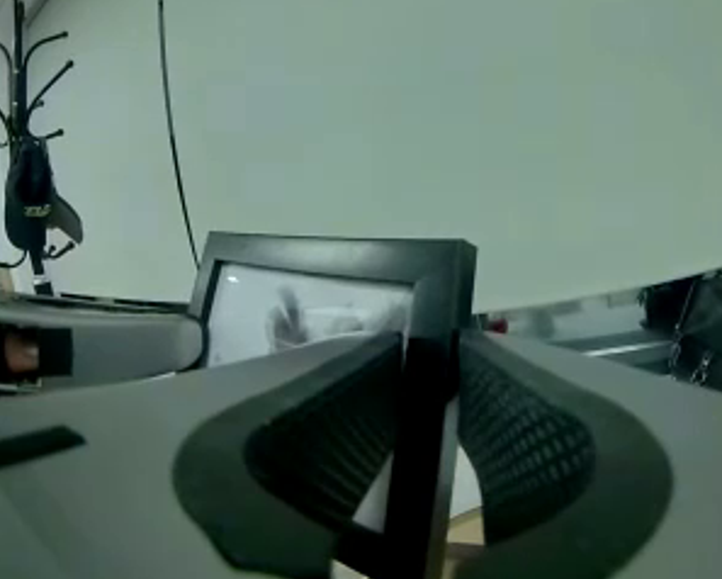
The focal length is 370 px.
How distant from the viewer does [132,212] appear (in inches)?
55.13

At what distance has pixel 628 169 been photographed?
61.1 centimetres

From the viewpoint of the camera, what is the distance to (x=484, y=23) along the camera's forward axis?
613 mm

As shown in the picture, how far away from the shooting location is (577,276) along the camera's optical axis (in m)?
0.749

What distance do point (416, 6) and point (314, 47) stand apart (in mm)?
291

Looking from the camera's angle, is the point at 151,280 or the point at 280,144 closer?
the point at 280,144

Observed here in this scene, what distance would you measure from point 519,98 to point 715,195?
1.614 feet

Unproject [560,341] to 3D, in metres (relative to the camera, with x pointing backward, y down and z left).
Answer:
(-1.059, 0.188, -0.589)

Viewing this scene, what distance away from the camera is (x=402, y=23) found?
0.691 metres

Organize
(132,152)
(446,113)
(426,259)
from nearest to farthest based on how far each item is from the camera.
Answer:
(426,259), (446,113), (132,152)

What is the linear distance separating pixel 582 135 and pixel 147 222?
4.858 ft

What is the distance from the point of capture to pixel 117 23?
1160 millimetres

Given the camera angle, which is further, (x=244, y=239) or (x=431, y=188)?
(x=431, y=188)

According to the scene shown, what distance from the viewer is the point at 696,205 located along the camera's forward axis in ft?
1.888

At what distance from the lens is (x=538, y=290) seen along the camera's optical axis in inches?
31.51

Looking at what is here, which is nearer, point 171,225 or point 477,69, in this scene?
point 477,69

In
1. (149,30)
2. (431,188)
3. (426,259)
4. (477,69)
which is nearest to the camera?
(426,259)

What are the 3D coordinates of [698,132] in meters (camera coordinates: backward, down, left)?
(-0.513, -0.272, -0.690)

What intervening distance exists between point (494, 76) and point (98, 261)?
187.8 cm

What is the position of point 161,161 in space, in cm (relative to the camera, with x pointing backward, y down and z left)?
(-122.1, -40.4, 72.2)

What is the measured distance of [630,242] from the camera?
0.669 metres

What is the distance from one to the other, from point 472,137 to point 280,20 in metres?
0.624

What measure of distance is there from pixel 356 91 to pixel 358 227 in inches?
13.46
